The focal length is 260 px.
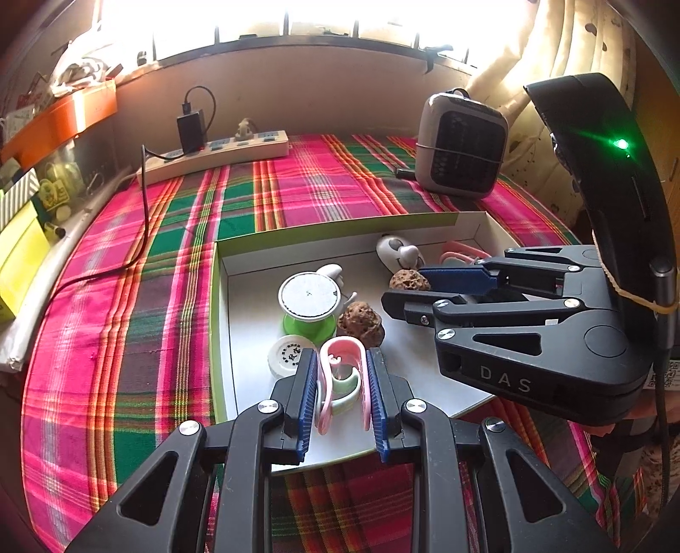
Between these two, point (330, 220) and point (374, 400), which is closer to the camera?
point (374, 400)

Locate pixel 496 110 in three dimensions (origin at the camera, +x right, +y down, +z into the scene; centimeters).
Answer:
(19.1, -21.8, 22.2)

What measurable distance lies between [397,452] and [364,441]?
0.211ft

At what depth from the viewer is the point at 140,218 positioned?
0.801 feet

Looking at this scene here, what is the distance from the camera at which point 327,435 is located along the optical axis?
0.398 feet

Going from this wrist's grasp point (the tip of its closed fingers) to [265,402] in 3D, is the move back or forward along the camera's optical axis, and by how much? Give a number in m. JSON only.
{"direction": "back", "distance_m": 0.050}

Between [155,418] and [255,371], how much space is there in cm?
7.4

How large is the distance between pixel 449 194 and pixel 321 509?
344 mm

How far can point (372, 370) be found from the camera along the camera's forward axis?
0.10 meters

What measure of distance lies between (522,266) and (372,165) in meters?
0.29

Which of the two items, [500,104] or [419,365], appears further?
[500,104]

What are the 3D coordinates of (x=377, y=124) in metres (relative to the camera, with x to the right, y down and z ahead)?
(0.081, -0.360, 0.487)

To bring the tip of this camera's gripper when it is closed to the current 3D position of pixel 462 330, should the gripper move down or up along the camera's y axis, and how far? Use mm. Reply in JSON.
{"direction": "up", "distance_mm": 19}

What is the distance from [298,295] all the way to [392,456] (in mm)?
97

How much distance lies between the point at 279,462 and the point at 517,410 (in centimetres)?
15.5

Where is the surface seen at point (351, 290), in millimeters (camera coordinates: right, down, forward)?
(8, 1, 187)

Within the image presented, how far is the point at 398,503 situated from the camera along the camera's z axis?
0.10m

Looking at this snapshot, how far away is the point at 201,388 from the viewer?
0.13 m

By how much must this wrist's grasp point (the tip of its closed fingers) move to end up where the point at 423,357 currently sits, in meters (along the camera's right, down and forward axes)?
(0.053, 0.008, 0.026)

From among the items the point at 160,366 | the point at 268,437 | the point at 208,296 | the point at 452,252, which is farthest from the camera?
the point at 452,252

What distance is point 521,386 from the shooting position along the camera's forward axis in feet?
0.21

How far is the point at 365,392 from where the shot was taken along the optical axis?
10.2 centimetres

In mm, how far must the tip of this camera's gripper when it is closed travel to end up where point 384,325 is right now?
51

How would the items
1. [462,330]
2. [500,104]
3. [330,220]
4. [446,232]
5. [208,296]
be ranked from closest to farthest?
1. [462,330]
2. [208,296]
3. [446,232]
4. [330,220]
5. [500,104]

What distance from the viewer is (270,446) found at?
0.07m

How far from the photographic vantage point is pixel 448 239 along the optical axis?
23.0 centimetres

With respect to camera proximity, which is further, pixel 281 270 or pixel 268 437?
pixel 281 270
